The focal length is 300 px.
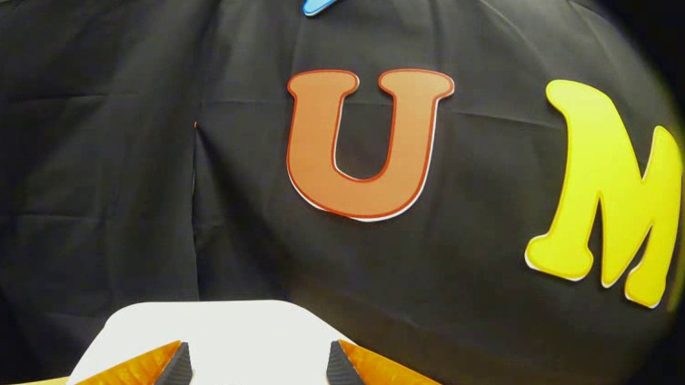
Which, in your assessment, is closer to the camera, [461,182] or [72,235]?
[461,182]

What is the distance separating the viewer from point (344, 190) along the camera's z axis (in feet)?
1.62

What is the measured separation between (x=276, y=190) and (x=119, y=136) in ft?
1.39

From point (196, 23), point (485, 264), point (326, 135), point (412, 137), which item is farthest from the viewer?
point (196, 23)

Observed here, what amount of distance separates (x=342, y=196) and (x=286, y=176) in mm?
132

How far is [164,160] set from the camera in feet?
1.99

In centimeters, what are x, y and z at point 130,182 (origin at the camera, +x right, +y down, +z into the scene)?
(-50.2, -4.4, 56.6)

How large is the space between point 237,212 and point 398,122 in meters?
0.42

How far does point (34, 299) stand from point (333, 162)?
3.049 ft

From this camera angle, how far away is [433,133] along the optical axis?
1.370 ft

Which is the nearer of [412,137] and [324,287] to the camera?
[412,137]

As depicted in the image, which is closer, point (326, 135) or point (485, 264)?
point (485, 264)

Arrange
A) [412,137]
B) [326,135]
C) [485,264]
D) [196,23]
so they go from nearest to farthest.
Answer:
[485,264]
[412,137]
[326,135]
[196,23]

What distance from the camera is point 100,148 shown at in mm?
516

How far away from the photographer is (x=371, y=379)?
10.1cm

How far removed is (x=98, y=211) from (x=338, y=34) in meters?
0.72

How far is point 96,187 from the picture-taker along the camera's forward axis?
52.4cm

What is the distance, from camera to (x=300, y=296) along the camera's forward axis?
1.835 ft

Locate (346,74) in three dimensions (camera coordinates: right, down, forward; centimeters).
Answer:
(1.9, -23.9, 48.6)

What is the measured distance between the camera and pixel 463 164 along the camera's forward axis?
0.40 metres

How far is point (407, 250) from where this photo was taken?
443 mm

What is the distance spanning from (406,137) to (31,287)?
1.03m

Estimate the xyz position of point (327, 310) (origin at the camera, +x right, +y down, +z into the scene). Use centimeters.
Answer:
(-2.1, 26.0, 52.4)
